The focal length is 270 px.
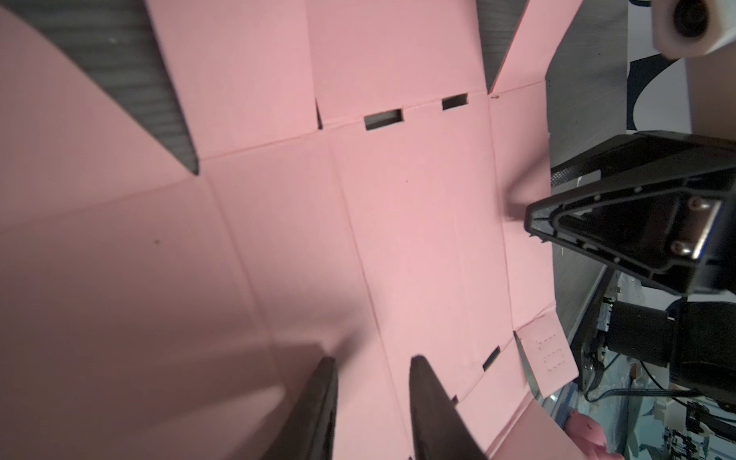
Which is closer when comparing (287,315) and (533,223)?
(287,315)

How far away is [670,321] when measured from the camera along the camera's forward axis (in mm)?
307

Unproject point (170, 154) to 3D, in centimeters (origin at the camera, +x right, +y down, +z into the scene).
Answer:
(-4.8, -1.8, 6.6)

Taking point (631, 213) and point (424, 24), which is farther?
point (631, 213)

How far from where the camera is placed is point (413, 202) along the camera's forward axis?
11.8cm

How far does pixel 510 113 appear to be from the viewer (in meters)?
0.159

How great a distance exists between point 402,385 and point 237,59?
0.132m

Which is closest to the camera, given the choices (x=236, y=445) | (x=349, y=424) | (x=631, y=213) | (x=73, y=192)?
(x=73, y=192)

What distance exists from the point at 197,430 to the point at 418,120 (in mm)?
123

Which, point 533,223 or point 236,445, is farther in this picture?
point 533,223

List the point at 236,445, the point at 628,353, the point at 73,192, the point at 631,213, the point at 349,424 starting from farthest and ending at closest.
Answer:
the point at 628,353, the point at 631,213, the point at 349,424, the point at 236,445, the point at 73,192

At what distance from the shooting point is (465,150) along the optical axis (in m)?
0.137

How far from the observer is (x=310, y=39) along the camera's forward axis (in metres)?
0.082

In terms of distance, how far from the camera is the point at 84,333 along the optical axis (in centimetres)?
6.0

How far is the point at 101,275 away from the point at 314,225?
0.052m

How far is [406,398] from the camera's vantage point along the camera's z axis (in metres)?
0.128

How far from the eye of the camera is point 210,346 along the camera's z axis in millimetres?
75

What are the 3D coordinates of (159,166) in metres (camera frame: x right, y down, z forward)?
(-0.050, -0.014, 0.065)

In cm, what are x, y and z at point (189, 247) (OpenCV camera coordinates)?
(-4.6, 0.4, 7.0)

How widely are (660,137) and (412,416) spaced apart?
19.0 centimetres

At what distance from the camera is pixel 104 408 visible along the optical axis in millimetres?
62

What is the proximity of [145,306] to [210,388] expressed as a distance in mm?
27

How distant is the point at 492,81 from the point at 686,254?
0.402 ft
